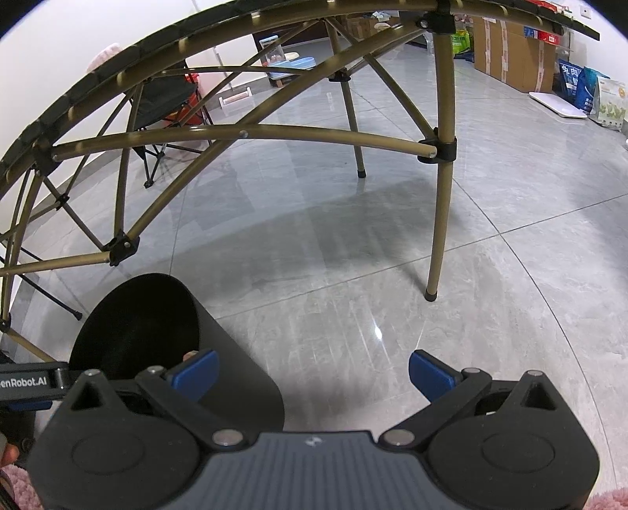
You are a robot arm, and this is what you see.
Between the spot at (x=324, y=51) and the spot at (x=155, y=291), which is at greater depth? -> spot at (x=324, y=51)
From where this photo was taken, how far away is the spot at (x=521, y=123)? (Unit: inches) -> 33.2
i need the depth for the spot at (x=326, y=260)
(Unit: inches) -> 24.2
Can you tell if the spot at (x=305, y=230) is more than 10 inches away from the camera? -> Yep.
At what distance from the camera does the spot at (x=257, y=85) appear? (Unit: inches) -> 58.3
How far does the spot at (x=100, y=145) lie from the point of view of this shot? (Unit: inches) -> 7.3
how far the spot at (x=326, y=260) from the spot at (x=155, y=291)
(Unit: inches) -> 14.6
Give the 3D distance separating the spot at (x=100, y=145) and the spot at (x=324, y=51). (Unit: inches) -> 117.4
